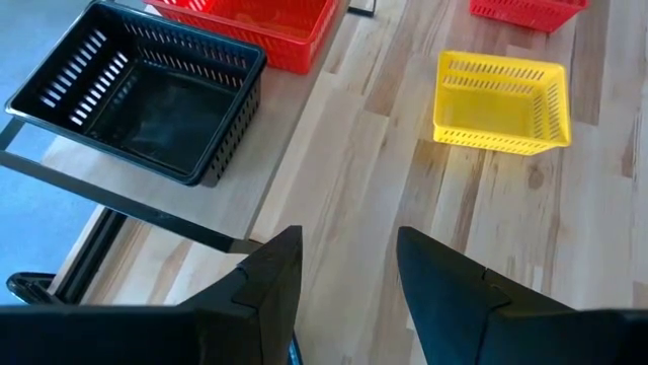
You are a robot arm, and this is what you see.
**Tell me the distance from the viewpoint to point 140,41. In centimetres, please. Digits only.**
28.5

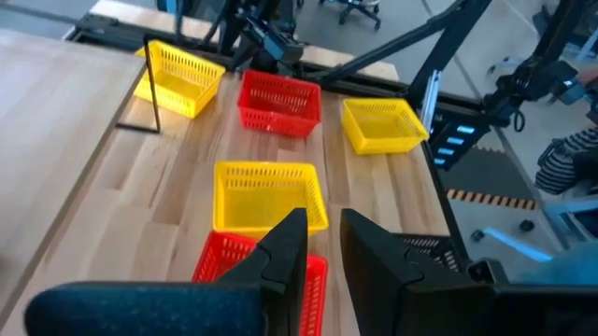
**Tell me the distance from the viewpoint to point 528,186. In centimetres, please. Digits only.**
201.0

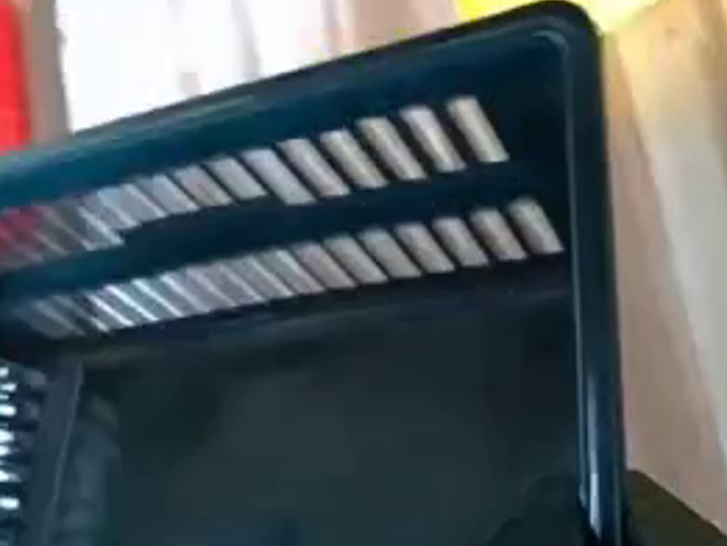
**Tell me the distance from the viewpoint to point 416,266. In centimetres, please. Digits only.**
17.2

